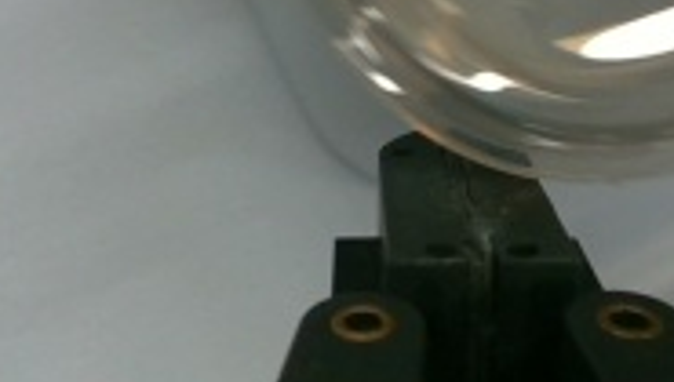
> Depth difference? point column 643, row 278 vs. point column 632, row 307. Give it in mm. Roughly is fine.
Approximately 97 millimeters.
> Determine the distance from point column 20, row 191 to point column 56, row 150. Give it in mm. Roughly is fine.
They're about 11 millimeters apart.
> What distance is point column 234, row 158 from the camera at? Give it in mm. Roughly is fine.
The depth is 173 millimeters.
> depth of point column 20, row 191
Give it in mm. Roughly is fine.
Depth: 169 millimeters.
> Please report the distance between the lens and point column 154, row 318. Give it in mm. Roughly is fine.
Point column 154, row 318 sits about 164 millimeters away.
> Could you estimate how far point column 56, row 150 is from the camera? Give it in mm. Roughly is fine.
It's about 172 millimeters away.
